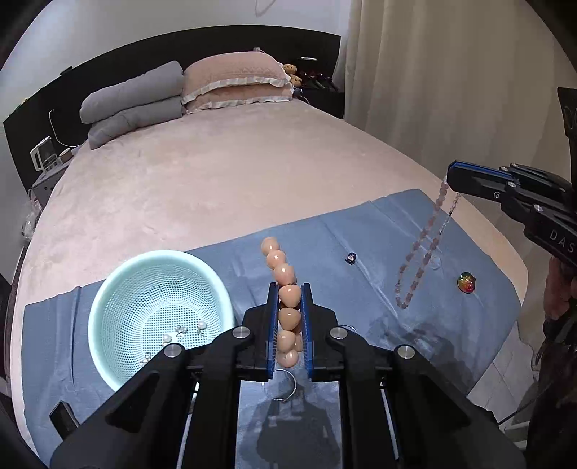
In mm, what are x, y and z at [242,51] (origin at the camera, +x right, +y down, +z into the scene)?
(-323, -1299, 1163)

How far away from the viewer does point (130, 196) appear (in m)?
0.486

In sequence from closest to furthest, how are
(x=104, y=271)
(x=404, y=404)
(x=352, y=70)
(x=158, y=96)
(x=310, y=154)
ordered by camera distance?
(x=404, y=404), (x=104, y=271), (x=310, y=154), (x=158, y=96), (x=352, y=70)

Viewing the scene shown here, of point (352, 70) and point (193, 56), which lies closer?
point (193, 56)

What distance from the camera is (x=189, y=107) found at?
1.030 m

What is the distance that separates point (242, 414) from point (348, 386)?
24.3 cm

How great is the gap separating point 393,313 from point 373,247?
0.458 feet

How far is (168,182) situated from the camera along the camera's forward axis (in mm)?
530

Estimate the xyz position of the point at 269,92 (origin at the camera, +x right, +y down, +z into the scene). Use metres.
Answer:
(-0.111, -0.861, 1.154)

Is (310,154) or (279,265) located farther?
(310,154)

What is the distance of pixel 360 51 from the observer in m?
1.100

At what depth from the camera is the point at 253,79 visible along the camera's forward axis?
1059 millimetres

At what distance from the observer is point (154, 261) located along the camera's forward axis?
26.6 cm

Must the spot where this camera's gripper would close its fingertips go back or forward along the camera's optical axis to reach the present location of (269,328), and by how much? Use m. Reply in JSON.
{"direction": "back", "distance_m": 0.043}

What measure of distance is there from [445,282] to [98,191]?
95.9cm

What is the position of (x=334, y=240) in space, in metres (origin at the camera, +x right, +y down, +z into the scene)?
(0.090, 0.013, 0.419)

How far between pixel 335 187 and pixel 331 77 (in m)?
1.629

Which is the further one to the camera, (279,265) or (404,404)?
(279,265)

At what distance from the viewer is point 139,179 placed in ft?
1.777

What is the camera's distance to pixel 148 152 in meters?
0.677

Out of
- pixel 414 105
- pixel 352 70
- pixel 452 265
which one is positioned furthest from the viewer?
pixel 352 70

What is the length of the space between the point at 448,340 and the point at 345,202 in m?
0.372

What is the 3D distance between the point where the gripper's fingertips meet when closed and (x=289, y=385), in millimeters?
194

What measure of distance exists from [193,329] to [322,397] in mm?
199

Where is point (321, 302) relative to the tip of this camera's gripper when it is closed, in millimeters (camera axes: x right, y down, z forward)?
(52, 71, 200)

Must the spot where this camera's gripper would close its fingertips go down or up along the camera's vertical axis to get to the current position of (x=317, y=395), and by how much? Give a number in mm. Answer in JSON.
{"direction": "down", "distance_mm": 173}

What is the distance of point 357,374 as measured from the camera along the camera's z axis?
60 millimetres
